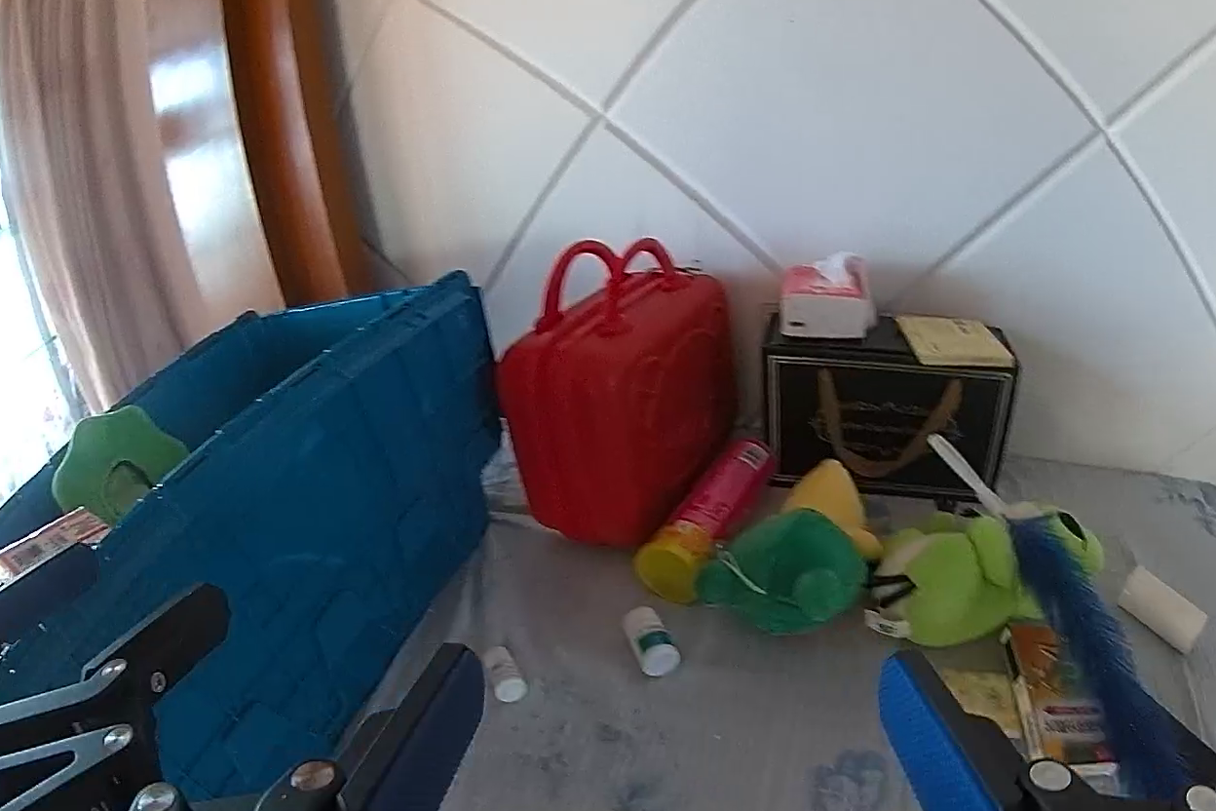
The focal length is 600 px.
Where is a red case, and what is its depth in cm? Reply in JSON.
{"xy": [620, 390], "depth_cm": 50.5}
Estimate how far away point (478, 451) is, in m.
0.57
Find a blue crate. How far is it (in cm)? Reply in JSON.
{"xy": [338, 434], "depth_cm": 38.9}
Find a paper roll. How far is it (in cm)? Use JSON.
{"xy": [1151, 600], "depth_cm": 43.4}
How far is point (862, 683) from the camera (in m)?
0.47
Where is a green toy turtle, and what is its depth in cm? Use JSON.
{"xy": [945, 583], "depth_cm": 42.3}
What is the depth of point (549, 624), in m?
0.56
